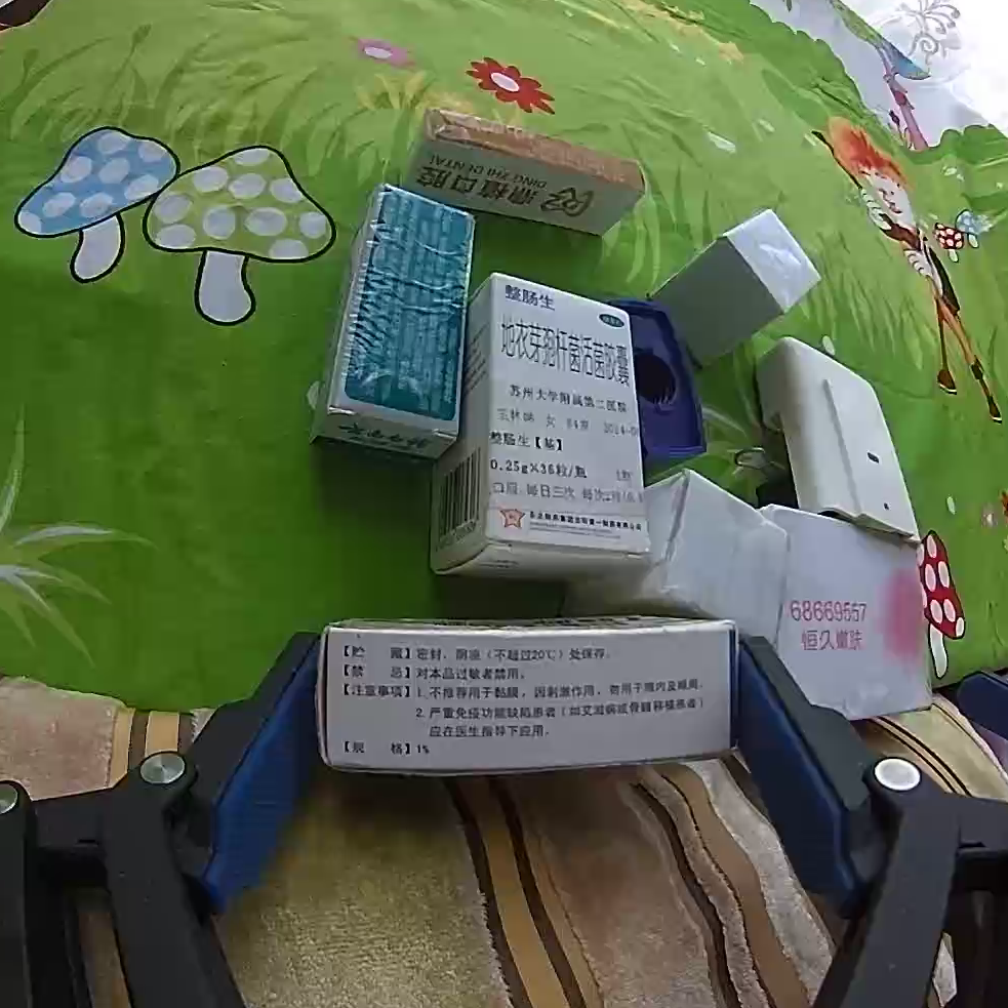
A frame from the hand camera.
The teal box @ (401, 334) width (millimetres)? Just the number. 31
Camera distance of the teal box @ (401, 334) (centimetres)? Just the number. 14.4
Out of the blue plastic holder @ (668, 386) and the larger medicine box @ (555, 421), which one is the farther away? blue plastic holder
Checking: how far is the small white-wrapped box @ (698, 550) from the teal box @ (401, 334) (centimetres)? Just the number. 8.6
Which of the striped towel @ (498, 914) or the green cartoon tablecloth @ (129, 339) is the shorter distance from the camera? striped towel
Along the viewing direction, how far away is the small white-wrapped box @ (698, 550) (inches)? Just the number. 5.7
